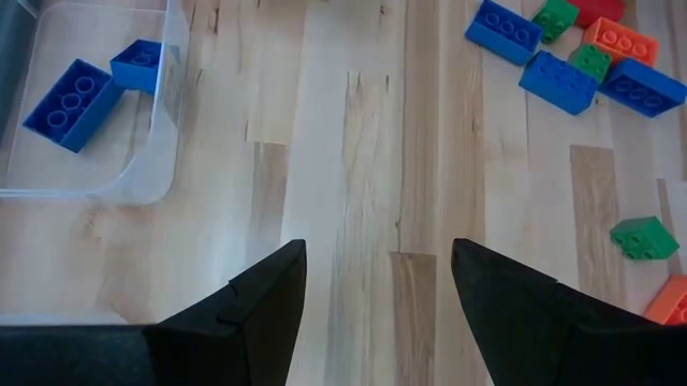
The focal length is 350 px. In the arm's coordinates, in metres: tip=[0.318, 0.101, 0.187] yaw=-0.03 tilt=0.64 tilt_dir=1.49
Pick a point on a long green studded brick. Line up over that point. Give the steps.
Long green studded brick: at (640, 235)
Spot straight below the gripper: (351, 283)
Offset right in the picture ≈ 0.242 m
Offset up in the picture ≈ 0.039 m
Picture right, in the arm's axes = (cos(yaw), sin(yaw)) = (cos(-0.03), sin(-0.03)) = (1.000, -0.030)
Picture up, in the arm's axes = (-sin(yaw), cos(yaw)) = (0.030, 1.000)
Move = offset right * picture right + offset up * picture up = 0.242 * (1.000, -0.030) + 0.039 * (0.030, 1.000) = (0.243, 0.032) m
New position = tip + move = (0.318, 0.101) + (0.243, 0.032) = (0.561, 0.133) m
Length of the move = sqrt(0.243^2 + 0.032^2) = 0.245 m
Lined up to begin with (within 0.02 m)? 0.245 >= 0.02, so no
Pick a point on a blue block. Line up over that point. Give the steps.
Blue block: at (70, 113)
Spot straight below the gripper: (351, 283)
Offset right in the picture ≈ -0.215 m
Offset up in the picture ≈ 0.121 m
Picture right, in the arm's axes = (cos(yaw), sin(yaw)) = (cos(-0.03), sin(-0.03)) = (1.000, -0.030)
Picture up, in the arm's axes = (-sin(yaw), cos(yaw)) = (0.030, 1.000)
Move = offset right * picture right + offset up * picture up = -0.215 * (1.000, -0.030) + 0.121 * (0.030, 1.000) = (-0.211, 0.127) m
New position = tip + move = (0.318, 0.101) + (-0.211, 0.127) = (0.107, 0.228) m
Length of the move = sqrt((-0.211)^2 + 0.127^2) = 0.246 m
Lined up to begin with (within 0.02 m)? 0.246 >= 0.02, so no
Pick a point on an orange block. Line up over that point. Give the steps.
Orange block: at (620, 42)
Spot straight below the gripper: (351, 283)
Offset right in the picture ≈ 0.266 m
Offset up in the picture ≈ 0.231 m
Picture right, in the arm's axes = (cos(yaw), sin(yaw)) = (cos(-0.03), sin(-0.03)) = (1.000, -0.030)
Picture up, in the arm's axes = (-sin(yaw), cos(yaw)) = (0.030, 1.000)
Move = offset right * picture right + offset up * picture up = 0.266 * (1.000, -0.030) + 0.231 * (0.030, 1.000) = (0.273, 0.223) m
New position = tip + move = (0.318, 0.101) + (0.273, 0.223) = (0.591, 0.324) m
Length of the move = sqrt(0.273^2 + 0.223^2) = 0.353 m
Lined up to begin with (within 0.02 m)? 0.353 >= 0.02, so no
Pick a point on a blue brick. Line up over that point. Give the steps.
Blue brick: at (636, 85)
Spot straight below the gripper: (351, 283)
Offset right in the picture ≈ 0.267 m
Offset up in the picture ≈ 0.180 m
Picture right, in the arm's axes = (cos(yaw), sin(yaw)) = (cos(-0.03), sin(-0.03)) = (1.000, -0.030)
Picture up, in the arm's axes = (-sin(yaw), cos(yaw)) = (0.030, 1.000)
Move = offset right * picture right + offset up * picture up = 0.267 * (1.000, -0.030) + 0.180 * (0.030, 1.000) = (0.272, 0.172) m
New position = tip + move = (0.318, 0.101) + (0.272, 0.172) = (0.590, 0.273) m
Length of the move = sqrt(0.272^2 + 0.172^2) = 0.322 m
Lined up to begin with (within 0.02 m)? 0.322 >= 0.02, so no
